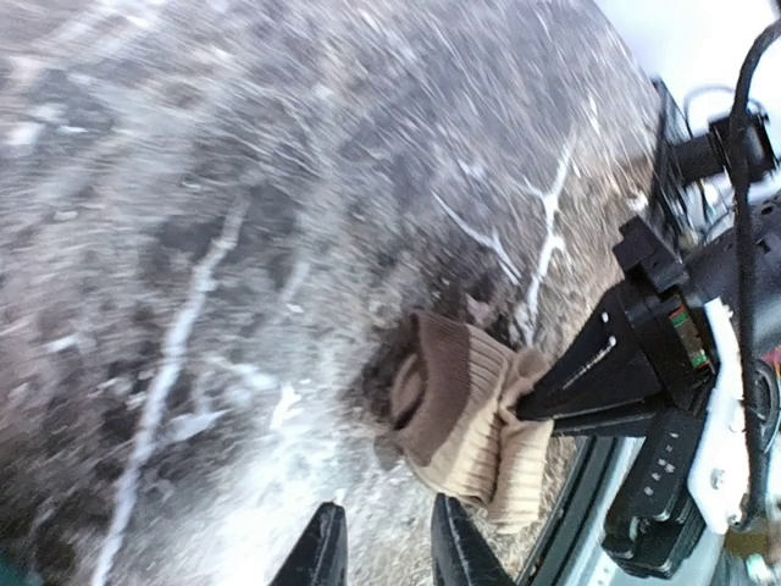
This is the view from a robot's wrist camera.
### Tell me how much farther the gripper must advance to line up with the stowed sock near (461, 438).
(A) 4.6 cm
(B) 11.8 cm
(C) 7.4 cm
C

### Does the end effector have to travel left to line up with the stowed sock near (461, 438)?
(A) No
(B) Yes
A

